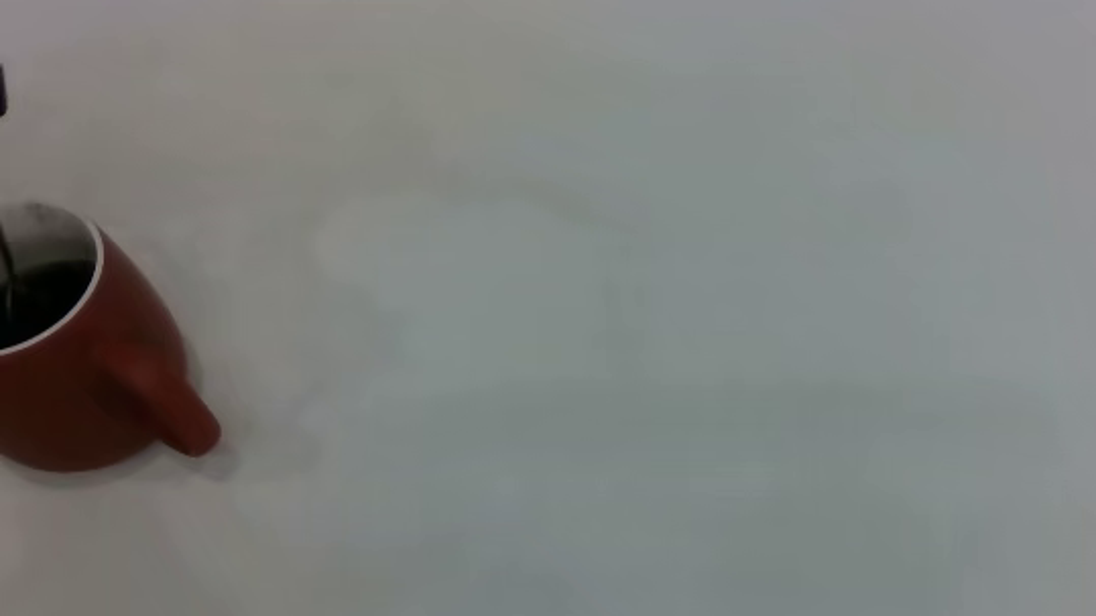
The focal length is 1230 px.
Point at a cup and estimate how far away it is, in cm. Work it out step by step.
Location: (80, 371)
Opposite edges: (110, 238), (110, 464)
Apparent size = 464 − 238 = 226 px
True size ≈ 9.7 cm
Distance = focal length × true size ÷ apparent size = 1230 × 9.7 ÷ 226 = 52.8 cm
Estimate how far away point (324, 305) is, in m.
0.584
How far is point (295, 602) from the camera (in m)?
0.510
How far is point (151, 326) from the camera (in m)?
0.517
